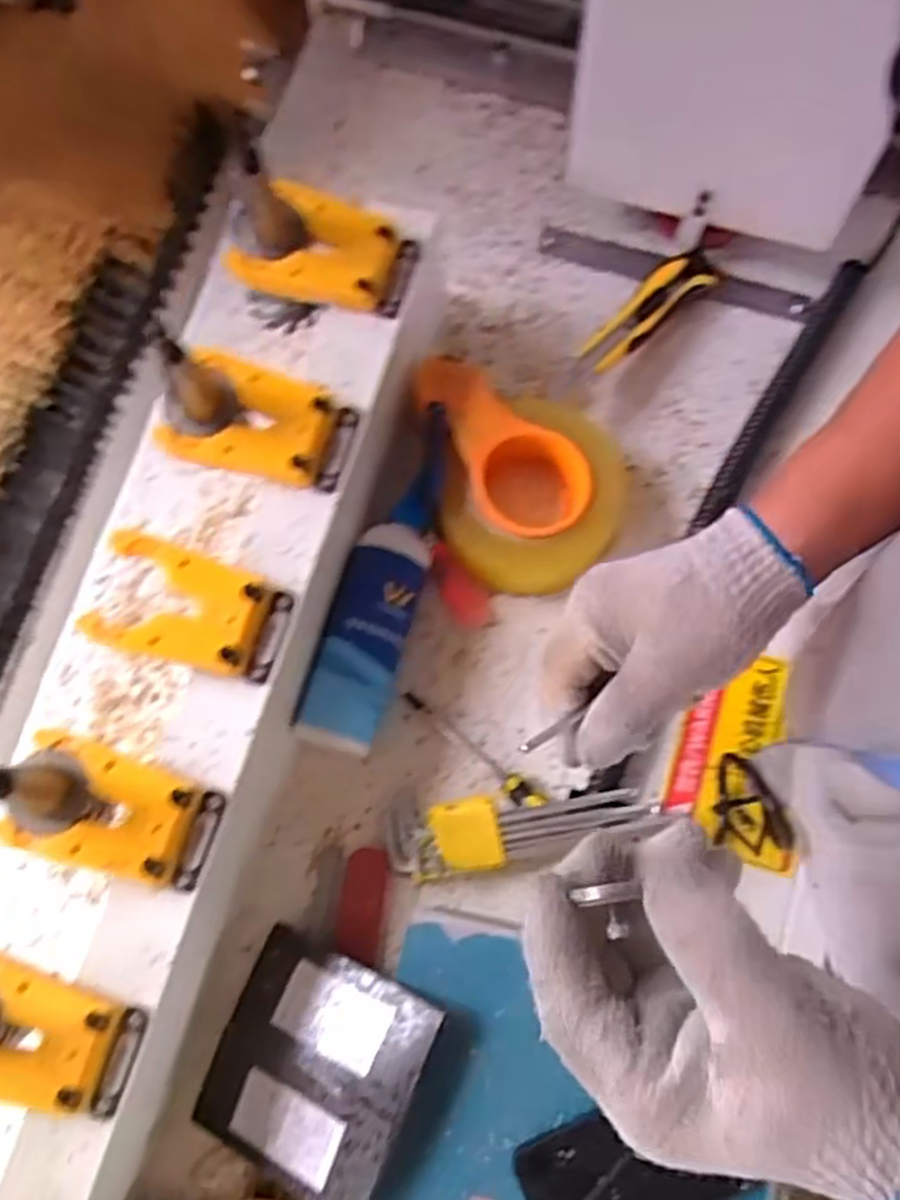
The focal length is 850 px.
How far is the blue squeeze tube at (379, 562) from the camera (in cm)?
58.8
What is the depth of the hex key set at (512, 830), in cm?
57.2
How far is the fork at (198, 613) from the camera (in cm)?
50.0
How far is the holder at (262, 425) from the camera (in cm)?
50.4
